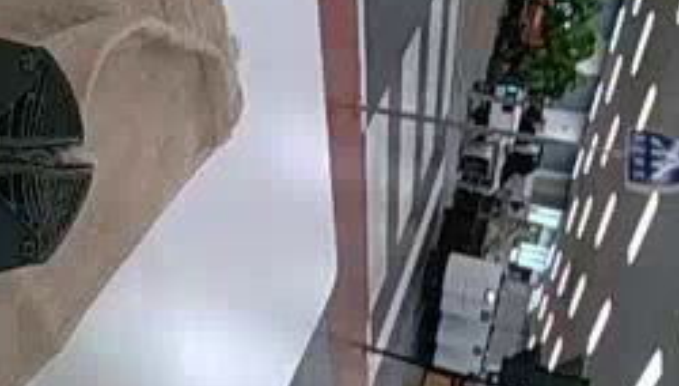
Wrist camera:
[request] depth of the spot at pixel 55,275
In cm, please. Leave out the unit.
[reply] 31.4
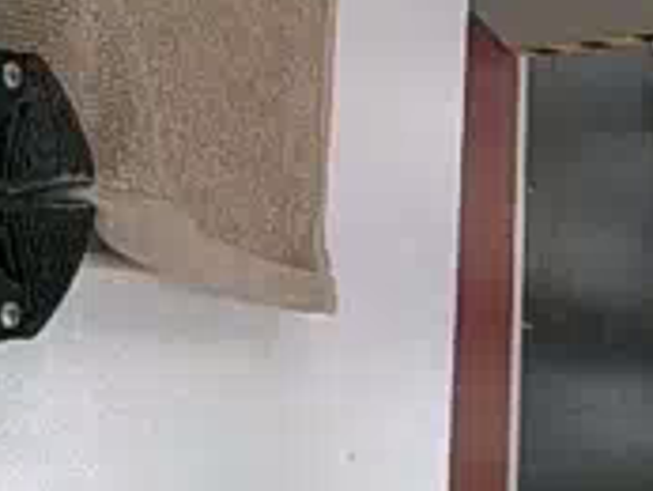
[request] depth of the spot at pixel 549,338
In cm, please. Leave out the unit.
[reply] 341.8
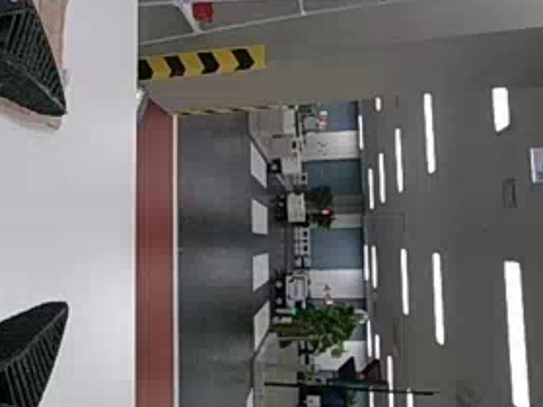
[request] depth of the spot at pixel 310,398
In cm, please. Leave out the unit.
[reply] 1233.3
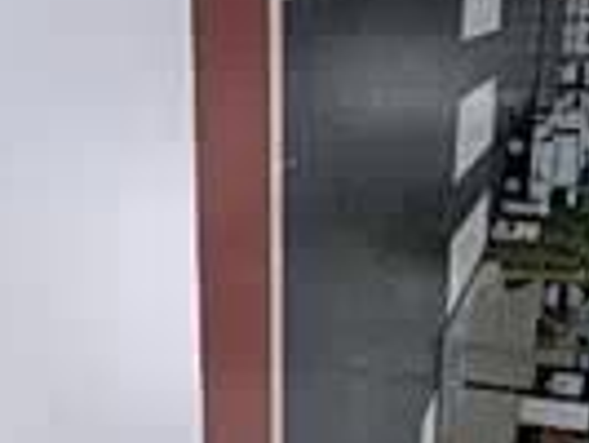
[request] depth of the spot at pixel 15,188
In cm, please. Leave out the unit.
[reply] 28.0
